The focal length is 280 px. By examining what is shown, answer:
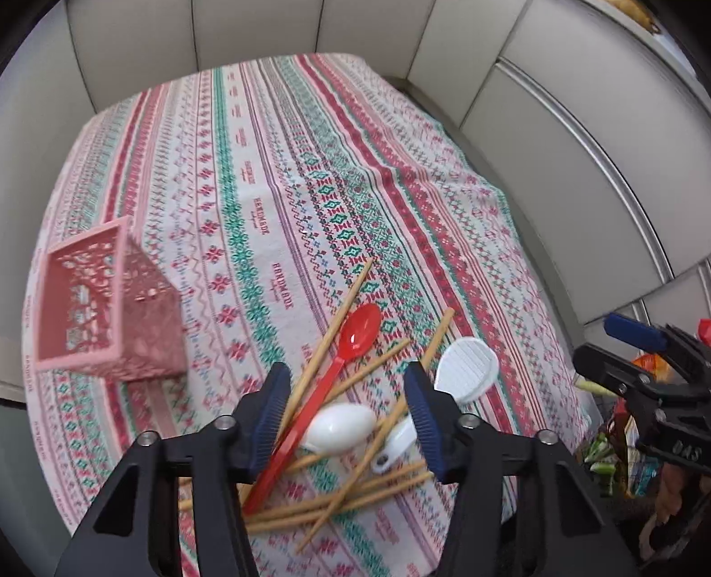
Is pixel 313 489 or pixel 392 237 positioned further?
pixel 392 237

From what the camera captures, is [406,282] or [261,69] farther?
[261,69]

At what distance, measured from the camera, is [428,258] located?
25.6cm

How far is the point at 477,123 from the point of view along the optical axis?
2.354 feet

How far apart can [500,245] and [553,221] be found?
505mm

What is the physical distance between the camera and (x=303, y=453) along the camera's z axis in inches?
6.78

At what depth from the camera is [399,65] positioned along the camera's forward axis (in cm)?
84.8

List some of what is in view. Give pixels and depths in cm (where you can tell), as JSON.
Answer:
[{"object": "pink basket", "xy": [87, 305]}, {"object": "red spoon", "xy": [353, 340], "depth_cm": 21.0}]

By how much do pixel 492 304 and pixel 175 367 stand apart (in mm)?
282

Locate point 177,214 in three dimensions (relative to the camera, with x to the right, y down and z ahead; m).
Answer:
(-0.173, -0.075, 0.224)

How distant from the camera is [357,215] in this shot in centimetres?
25.9

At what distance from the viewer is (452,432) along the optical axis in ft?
0.236

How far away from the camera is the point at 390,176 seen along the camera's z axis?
0.281 meters

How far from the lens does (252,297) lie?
8.26 inches

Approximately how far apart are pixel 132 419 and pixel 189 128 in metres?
0.355

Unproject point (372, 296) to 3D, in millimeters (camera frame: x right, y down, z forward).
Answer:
(14, 7, 230)

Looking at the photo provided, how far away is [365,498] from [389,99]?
0.512 meters

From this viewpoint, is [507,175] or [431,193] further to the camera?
[507,175]
